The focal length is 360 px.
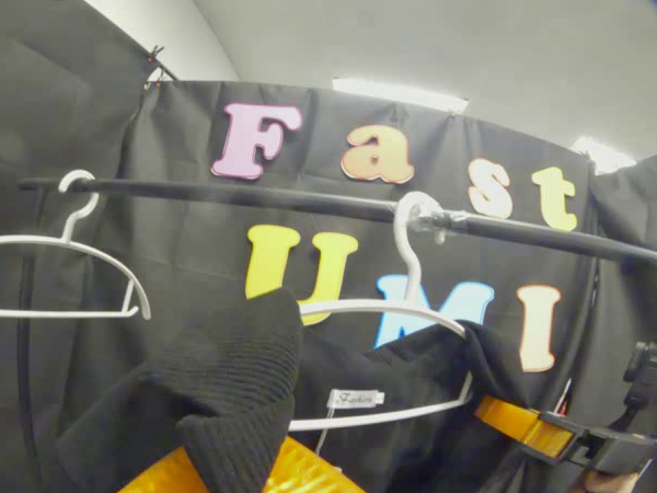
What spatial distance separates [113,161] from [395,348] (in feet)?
3.930

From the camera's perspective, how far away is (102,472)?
0.119 meters

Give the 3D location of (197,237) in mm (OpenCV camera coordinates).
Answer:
(-401, -34, 1024)

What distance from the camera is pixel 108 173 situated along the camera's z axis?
103.8 centimetres

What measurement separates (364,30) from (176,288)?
2488mm

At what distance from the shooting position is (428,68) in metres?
2.450

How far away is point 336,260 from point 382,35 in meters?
2.241

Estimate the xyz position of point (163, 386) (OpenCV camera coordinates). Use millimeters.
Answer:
(-69, 71, 130)

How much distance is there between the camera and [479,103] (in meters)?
2.638

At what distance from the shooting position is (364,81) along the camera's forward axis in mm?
2857

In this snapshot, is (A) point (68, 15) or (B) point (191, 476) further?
(A) point (68, 15)

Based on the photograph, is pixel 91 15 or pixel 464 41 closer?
pixel 91 15

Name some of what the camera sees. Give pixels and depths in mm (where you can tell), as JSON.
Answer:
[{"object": "empty white hanger", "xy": [15, 274]}, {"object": "black rail", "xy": [301, 201], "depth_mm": 295}]

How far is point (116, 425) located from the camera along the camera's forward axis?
131mm

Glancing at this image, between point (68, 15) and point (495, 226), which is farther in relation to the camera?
point (68, 15)

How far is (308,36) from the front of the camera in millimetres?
2378

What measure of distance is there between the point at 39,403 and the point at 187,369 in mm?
1133

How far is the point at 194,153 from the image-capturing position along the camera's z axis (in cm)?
112.6
